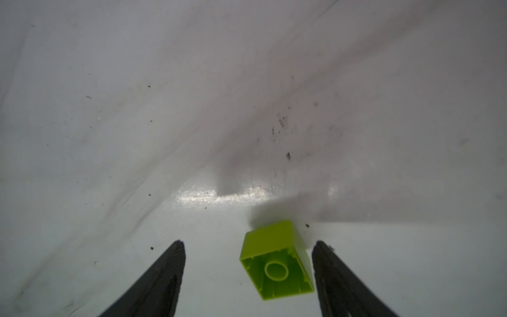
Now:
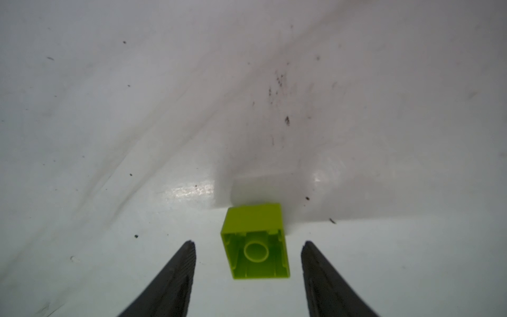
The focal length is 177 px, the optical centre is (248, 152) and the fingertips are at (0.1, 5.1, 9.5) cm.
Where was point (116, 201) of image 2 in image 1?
[135, 217]
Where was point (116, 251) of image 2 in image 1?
[133, 260]
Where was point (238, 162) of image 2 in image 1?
[244, 189]
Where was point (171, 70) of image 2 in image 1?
[187, 110]
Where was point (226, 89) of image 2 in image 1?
[234, 128]
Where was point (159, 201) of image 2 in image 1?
[173, 219]
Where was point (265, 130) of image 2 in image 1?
[268, 163]
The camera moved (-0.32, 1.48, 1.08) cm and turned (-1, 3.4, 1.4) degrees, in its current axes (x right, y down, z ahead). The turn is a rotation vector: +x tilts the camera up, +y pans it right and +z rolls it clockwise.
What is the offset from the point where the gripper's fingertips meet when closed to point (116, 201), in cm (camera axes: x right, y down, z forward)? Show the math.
Same point in image 1: (135, 217)
Lens distortion: small, but non-square pixels can throw off triangulation
Depth by eye ≈ 12.0 cm
Right of the camera ≈ -8.9 cm
Down from the camera ≈ 3.1 cm
From the fingertips = (right, down, depth) - fingertips = (-8.9, 3.1, 12.0) - (0.1, 5.1, 9.5) = (-9.0, -2.0, 2.5) cm
Would the fingertips close on that exact spot? no
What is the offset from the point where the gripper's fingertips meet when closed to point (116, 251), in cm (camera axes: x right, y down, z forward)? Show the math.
Same point in image 1: (133, 260)
Lens distortion: small, but non-square pixels can throw off triangulation
Depth by eye ≈ 13.6 cm
Right of the camera ≈ -10.1 cm
Down from the camera ≈ 7.1 cm
From the fingertips = (right, down, depth) - fingertips = (-10.1, 7.1, 13.6) - (0.1, 5.1, 9.5) = (-10.2, 2.0, 4.1) cm
Would the fingertips close on that exact spot? no
